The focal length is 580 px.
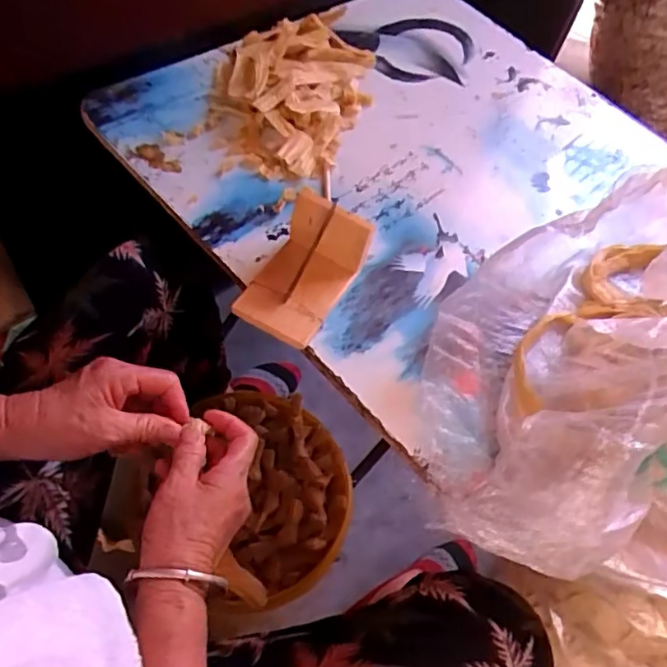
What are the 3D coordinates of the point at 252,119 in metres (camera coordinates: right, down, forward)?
(-0.088, -0.231, 0.622)

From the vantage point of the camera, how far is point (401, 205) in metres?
0.611

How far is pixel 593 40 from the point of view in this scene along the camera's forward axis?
150.2 centimetres

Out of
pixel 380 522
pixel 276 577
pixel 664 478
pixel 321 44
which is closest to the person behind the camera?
pixel 664 478

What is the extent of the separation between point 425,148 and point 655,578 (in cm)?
48.4

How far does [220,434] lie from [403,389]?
15.5 centimetres

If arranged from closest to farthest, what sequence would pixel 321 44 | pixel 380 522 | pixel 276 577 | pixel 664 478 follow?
pixel 664 478, pixel 276 577, pixel 321 44, pixel 380 522

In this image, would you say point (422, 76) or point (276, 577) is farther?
point (422, 76)

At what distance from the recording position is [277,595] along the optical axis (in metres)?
0.608

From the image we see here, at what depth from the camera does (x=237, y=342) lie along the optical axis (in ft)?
3.525

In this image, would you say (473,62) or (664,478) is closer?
(664,478)

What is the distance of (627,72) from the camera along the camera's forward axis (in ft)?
4.595

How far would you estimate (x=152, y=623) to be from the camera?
343mm

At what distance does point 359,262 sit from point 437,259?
0.096m

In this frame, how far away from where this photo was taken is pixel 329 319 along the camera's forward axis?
52.1 centimetres

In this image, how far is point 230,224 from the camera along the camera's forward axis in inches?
22.08

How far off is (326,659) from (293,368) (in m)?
0.628

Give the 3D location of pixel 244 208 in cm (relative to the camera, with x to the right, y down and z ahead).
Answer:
(-8.8, -12.4, 57.4)

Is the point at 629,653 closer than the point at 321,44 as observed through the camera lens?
Yes

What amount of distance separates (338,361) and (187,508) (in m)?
0.175

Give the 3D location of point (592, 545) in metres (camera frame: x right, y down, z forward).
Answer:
(0.167, 0.137, 0.371)

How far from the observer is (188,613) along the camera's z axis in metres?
0.354

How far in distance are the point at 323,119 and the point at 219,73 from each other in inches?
5.65
